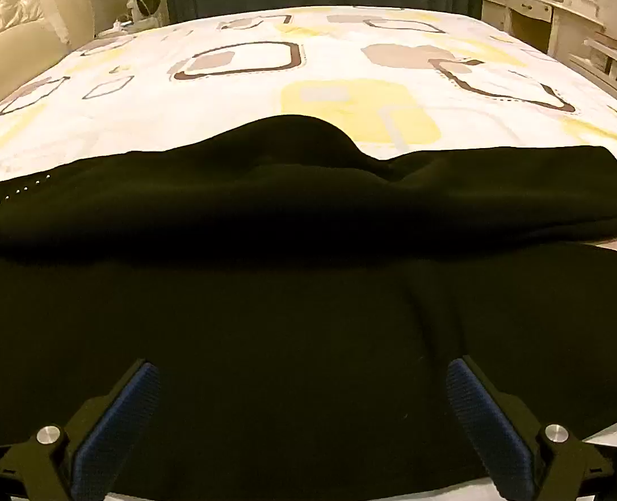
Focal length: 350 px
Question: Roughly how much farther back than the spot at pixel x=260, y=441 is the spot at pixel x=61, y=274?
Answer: 2.7 inches

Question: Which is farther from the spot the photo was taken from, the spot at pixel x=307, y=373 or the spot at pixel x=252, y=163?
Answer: the spot at pixel x=252, y=163

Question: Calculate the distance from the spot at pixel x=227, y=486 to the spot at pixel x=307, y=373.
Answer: 2.6 inches

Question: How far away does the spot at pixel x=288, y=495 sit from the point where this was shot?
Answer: 4.8 inches

